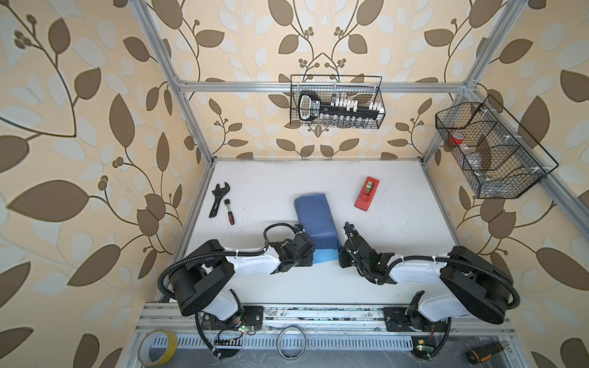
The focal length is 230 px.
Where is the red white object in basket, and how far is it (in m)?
(455, 139), 0.815 m
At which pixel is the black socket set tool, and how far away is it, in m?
(338, 113), 0.868 m
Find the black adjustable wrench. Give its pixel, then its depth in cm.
(218, 193), 107.3 cm
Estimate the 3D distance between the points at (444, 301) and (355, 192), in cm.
58.9
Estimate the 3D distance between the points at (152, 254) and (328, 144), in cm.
89.9
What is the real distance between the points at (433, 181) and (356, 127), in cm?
59.2
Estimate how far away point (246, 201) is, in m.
1.05
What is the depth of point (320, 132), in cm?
112.9
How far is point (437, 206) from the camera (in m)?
1.04
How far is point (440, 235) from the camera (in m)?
0.95
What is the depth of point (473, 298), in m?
0.43
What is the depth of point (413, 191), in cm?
110.1
